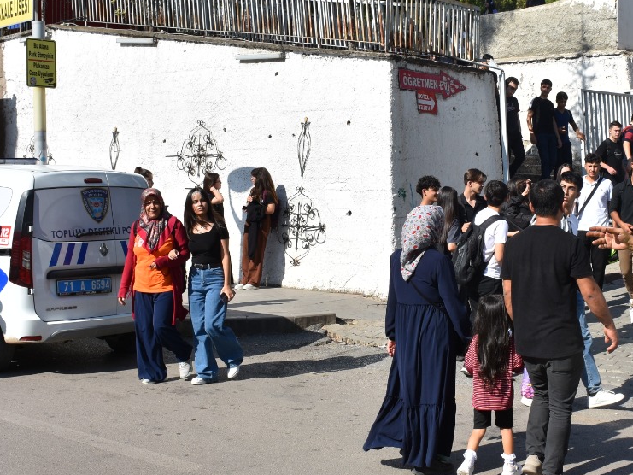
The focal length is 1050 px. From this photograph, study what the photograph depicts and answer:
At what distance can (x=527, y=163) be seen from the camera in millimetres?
15003

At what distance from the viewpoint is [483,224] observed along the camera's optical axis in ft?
25.9

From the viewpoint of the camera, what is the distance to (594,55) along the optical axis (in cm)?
1768

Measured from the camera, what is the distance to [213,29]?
16890mm

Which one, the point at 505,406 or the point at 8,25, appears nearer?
the point at 505,406

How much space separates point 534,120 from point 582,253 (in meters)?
9.09

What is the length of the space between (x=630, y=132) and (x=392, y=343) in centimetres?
732

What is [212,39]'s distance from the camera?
15.6 meters

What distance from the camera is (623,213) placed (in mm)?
11051

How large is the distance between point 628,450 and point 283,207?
838 cm

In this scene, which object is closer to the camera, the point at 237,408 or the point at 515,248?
the point at 515,248

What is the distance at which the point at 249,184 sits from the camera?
15.0 metres

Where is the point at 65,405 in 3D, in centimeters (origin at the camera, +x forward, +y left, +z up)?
(857, 199, -134)

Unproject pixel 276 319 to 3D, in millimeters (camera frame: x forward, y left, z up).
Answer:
(12214, 454, -953)

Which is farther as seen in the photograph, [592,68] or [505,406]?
[592,68]

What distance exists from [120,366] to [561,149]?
725cm

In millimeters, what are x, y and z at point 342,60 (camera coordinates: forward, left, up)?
(13940, -347, 2341)

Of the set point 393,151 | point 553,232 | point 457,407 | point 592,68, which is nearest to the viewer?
point 553,232

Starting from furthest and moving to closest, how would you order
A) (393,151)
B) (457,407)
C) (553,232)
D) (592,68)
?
(592,68)
(393,151)
(457,407)
(553,232)

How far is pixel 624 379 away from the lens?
9.06m

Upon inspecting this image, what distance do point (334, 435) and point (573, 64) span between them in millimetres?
11993

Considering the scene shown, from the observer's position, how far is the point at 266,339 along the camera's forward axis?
39.0 feet

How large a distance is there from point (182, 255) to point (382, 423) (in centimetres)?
331
